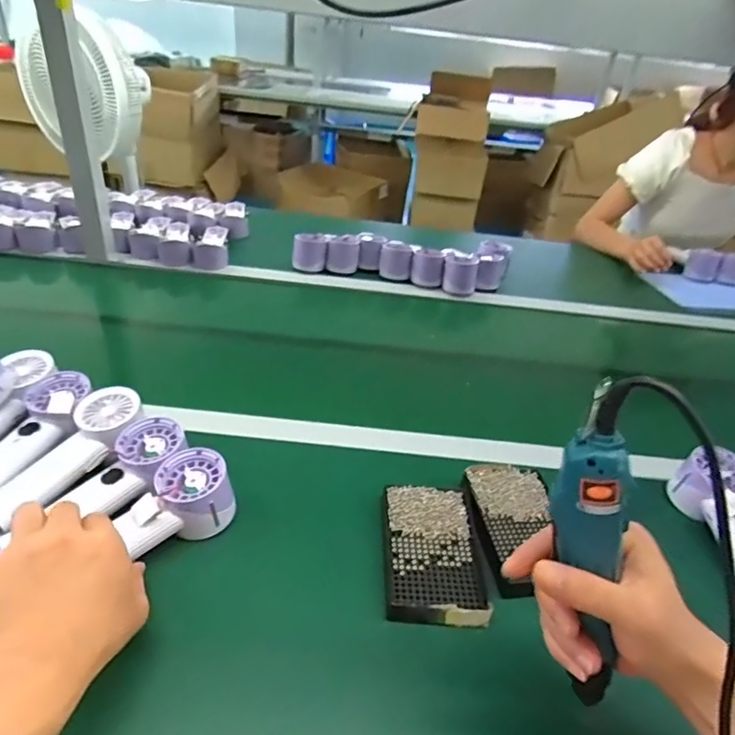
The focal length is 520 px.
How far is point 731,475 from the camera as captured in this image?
0.57 metres

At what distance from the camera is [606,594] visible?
30.5cm

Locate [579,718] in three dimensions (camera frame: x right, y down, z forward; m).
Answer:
(0.169, 0.280, 0.413)

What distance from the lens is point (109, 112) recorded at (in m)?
1.24

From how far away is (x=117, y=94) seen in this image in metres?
1.22

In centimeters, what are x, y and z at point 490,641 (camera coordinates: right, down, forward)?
(11.0, 24.6, 46.4)

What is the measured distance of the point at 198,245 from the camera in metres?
1.00

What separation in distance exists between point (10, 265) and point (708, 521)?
123.0 cm

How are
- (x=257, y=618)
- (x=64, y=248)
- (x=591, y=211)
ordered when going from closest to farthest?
(x=257, y=618) < (x=64, y=248) < (x=591, y=211)

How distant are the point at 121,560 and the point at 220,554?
0.17 meters

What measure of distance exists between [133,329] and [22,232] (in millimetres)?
261

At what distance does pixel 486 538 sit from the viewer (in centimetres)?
51.9

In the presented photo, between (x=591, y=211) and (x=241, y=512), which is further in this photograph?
(x=591, y=211)

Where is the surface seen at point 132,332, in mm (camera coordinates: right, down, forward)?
(-489, -73, 1080)

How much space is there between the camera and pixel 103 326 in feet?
3.52

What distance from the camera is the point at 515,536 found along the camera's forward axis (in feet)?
1.71

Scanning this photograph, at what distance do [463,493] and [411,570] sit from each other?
0.368 feet

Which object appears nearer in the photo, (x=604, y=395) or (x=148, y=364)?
(x=604, y=395)

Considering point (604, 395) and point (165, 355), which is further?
point (165, 355)

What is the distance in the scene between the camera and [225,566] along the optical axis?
0.53 meters

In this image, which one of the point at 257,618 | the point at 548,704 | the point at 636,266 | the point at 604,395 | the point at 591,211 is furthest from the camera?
the point at 591,211

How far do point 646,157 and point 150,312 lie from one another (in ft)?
4.20

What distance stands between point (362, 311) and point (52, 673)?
87.7cm
